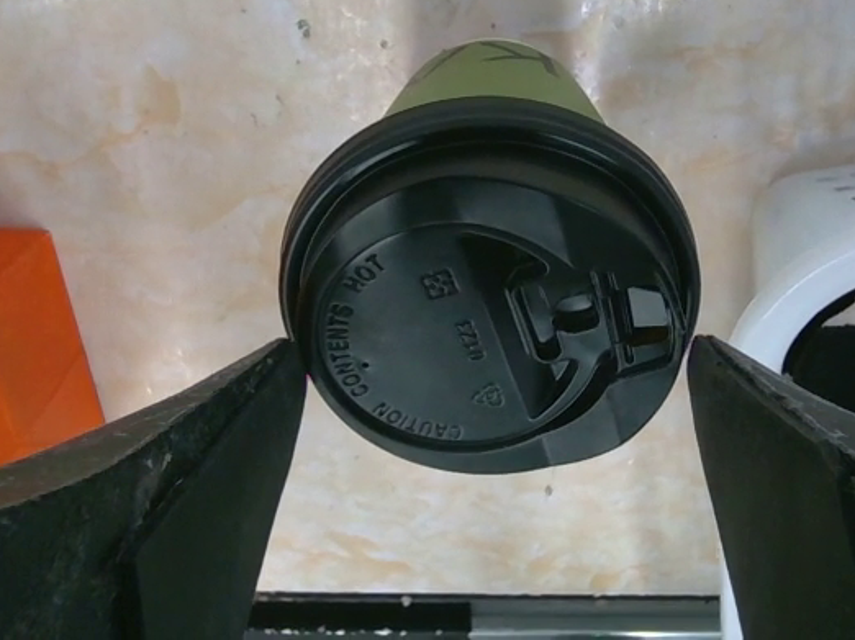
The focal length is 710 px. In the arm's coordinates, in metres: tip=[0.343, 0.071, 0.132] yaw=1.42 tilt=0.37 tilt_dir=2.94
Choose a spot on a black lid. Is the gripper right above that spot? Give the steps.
Black lid: at (492, 262)
Where the gripper would land: (496, 349)
Gap right in the image ~ -0.001 m
Gap up in the image ~ 0.025 m
Image right, in the arm's axes = (cos(yaw), sin(yaw)) = (cos(1.42), sin(1.42)) = (0.150, 0.989)
Image up, in the arm's axes = (-sin(yaw), cos(yaw)) = (-0.989, 0.150)
Move = gap right * image right + gap up * image up = -0.001 * (0.150, 0.989) + 0.025 * (-0.989, 0.150) = (-0.025, 0.003) m
New position = tip + move = (0.343, 0.071) + (-0.025, 0.003) = (0.318, 0.074) m
Distance to move = sqrt((-0.025)**2 + 0.003**2) = 0.025 m
Lined up (within 0.02 m)? 0.025 >= 0.02, so no
